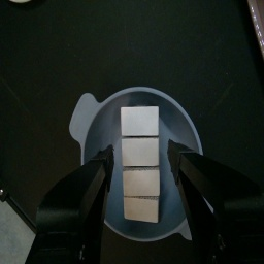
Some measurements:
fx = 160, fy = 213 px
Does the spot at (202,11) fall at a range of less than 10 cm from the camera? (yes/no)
No.
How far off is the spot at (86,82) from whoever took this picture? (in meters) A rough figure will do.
0.19 m.
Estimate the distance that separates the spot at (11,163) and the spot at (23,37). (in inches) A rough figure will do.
5 in.
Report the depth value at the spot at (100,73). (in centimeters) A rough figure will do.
19 cm.
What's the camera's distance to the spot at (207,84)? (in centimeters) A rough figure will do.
17 cm.
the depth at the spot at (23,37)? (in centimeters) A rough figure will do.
20 cm.
